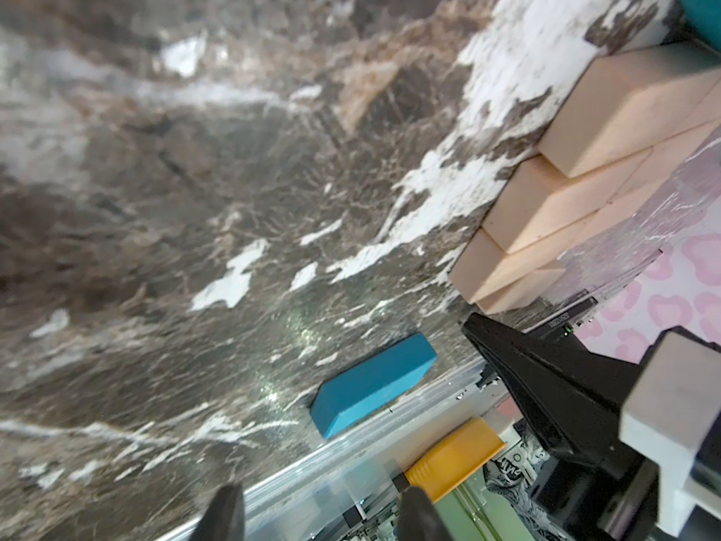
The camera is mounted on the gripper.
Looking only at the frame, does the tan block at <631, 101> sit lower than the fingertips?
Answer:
No.
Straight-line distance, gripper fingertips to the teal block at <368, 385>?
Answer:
Distance from the fingertips to the teal block at <368, 385>: 116mm.
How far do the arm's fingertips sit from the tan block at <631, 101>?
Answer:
The gap between the jaw tips and the tan block at <631, 101> is about 123mm.
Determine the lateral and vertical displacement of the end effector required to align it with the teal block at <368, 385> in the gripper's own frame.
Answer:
The alignment correction needed for the teal block at <368, 385> in gripper coordinates is 20mm to the right and 58mm down.
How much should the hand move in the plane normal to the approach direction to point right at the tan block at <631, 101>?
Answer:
The sideways and vertical offset from the gripper's axis to the tan block at <631, 101> is 82mm to the right and 64mm up.
